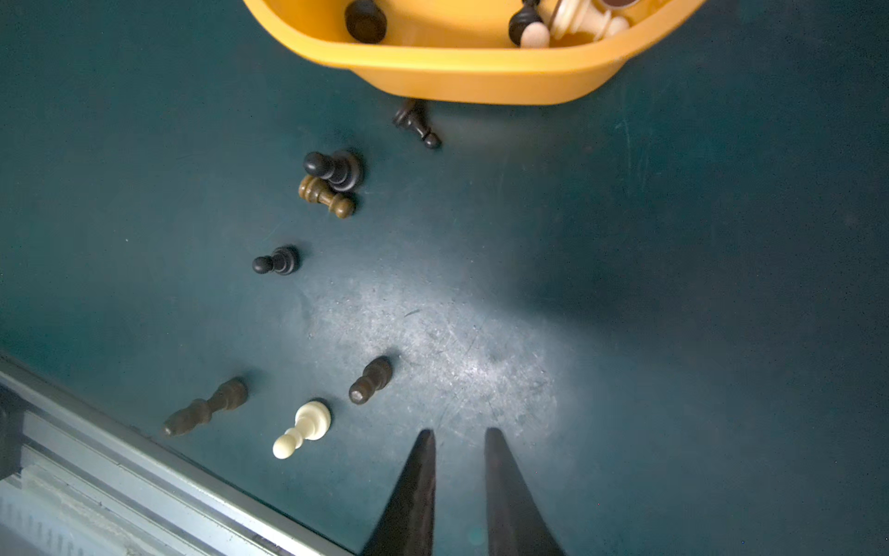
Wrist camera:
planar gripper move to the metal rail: Left by 0.253 meters, down by 0.148 meters
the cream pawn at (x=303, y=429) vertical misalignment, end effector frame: Down by 0.072 meters
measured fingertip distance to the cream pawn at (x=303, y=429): 0.130 meters
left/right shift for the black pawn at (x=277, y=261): Left by 0.102 meters
